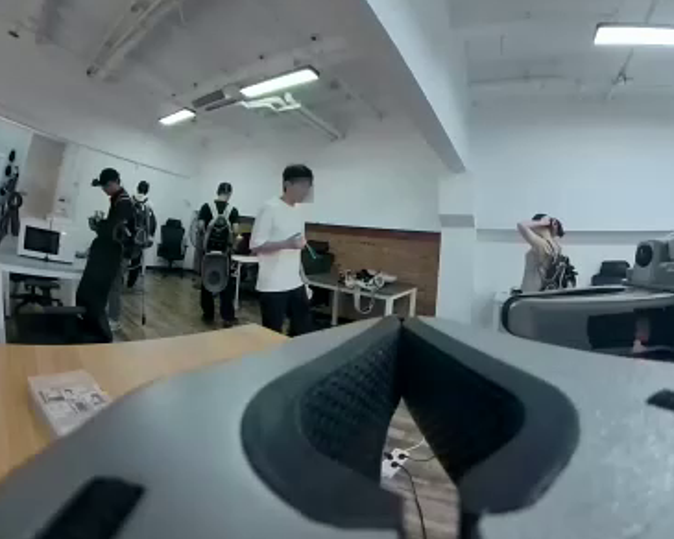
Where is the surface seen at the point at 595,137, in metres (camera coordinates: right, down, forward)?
(2.947, -1.331, 2.089)

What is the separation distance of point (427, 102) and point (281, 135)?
375.3 centimetres

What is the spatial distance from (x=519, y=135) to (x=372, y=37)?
8.665 ft

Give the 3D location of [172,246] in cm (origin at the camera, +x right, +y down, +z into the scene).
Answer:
(-349.3, -33.0, 578.3)

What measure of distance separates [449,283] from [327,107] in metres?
3.058

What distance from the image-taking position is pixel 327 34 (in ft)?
7.607

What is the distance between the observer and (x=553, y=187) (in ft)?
8.119

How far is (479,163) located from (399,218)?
126.6 cm

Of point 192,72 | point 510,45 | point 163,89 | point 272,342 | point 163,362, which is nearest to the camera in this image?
point 163,362

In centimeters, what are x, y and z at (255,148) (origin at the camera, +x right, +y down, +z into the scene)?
(-160.8, -218.6, 493.2)

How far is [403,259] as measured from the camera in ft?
11.936

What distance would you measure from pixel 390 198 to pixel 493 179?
1.390 metres

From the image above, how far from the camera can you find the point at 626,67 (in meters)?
1.263

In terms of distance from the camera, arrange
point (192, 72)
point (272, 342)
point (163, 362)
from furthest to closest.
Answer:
point (192, 72), point (272, 342), point (163, 362)

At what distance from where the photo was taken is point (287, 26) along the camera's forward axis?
2291 mm

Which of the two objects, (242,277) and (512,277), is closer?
(512,277)

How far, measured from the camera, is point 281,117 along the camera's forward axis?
4.211 metres

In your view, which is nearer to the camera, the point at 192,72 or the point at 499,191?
the point at 499,191

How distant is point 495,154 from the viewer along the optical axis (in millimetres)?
2752

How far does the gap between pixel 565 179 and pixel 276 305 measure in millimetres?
3214

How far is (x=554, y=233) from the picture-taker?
2.080m

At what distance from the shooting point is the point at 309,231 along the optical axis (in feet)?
14.395

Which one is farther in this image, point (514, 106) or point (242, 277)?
point (242, 277)
